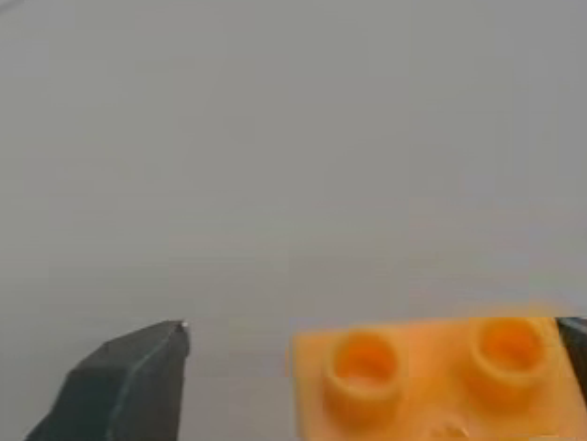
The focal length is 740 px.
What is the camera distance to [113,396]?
72 millimetres

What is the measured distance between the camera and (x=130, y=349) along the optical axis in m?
0.087

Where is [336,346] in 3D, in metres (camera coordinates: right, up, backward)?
(0.005, -0.015, -0.089)

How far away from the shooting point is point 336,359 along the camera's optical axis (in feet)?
0.288

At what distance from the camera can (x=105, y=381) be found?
74 mm

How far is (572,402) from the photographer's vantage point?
82 mm

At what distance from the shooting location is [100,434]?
0.066 m

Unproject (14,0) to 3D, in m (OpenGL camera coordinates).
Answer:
(-0.083, 0.065, -0.225)

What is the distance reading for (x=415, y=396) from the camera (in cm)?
8.5

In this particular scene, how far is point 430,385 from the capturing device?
8.6cm

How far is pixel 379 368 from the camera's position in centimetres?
8.9

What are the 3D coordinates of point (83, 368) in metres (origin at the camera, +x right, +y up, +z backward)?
(-0.022, -0.016, -0.077)
